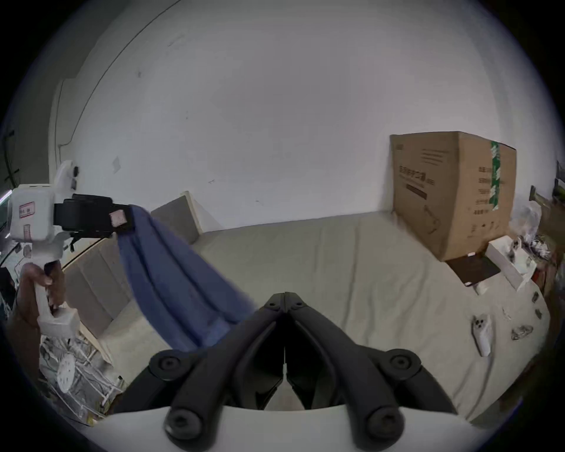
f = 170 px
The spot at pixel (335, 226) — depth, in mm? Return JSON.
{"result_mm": 936}
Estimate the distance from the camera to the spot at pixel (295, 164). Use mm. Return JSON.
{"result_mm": 1003}
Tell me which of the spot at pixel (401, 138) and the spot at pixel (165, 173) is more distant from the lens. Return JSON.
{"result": "spot at pixel (165, 173)"}
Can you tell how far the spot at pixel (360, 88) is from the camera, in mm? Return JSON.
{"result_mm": 709}
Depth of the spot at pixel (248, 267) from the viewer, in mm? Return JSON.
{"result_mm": 742}
